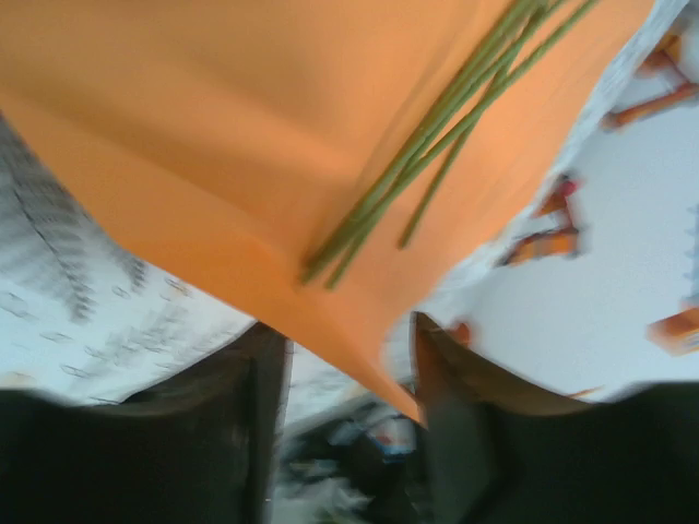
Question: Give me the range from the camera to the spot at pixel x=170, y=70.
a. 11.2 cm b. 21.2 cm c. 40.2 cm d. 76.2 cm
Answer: a.

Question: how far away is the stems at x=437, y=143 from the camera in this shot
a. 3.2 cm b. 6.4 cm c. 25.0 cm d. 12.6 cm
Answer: c.

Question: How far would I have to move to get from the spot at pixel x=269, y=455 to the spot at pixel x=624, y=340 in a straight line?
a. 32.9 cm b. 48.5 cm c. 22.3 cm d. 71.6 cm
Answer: d.

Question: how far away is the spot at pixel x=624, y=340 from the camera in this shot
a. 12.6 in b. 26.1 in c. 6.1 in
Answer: b.

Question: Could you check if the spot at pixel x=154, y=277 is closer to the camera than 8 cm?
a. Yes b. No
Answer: b.

